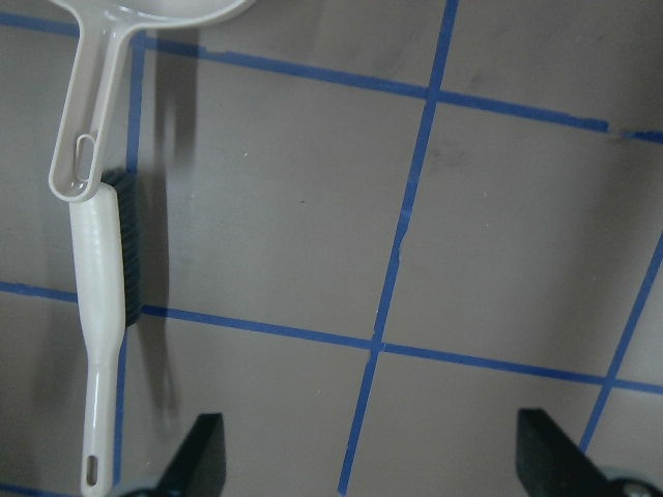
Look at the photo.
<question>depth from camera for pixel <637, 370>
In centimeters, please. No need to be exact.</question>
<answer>It's roughly 47cm from the lens.</answer>
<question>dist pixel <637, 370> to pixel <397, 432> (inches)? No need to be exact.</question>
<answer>Best guess: 10in.</answer>
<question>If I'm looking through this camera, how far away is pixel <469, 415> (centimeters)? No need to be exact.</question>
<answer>About 49cm.</answer>
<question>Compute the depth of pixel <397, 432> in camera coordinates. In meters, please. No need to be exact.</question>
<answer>The camera is 0.49m from pixel <397, 432>.</answer>
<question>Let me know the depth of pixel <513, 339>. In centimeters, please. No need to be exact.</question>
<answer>Looks like 46cm.</answer>
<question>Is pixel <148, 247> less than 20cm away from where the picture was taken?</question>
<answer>No.</answer>
